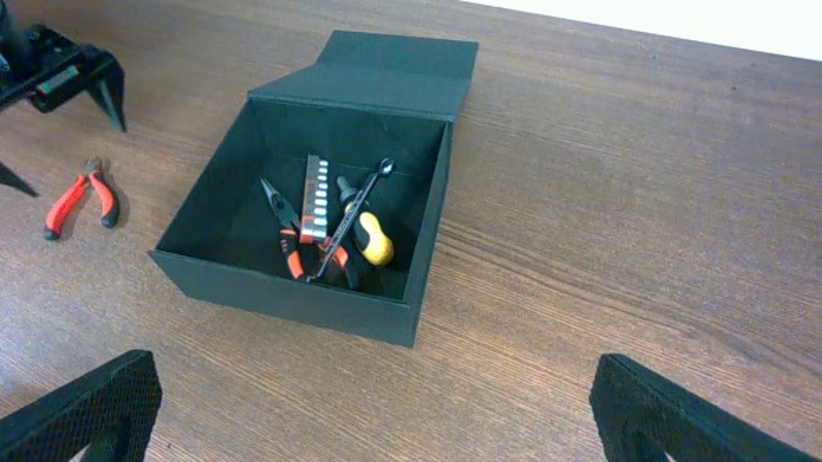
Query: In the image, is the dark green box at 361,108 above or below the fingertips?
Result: above
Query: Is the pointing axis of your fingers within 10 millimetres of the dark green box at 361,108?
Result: no
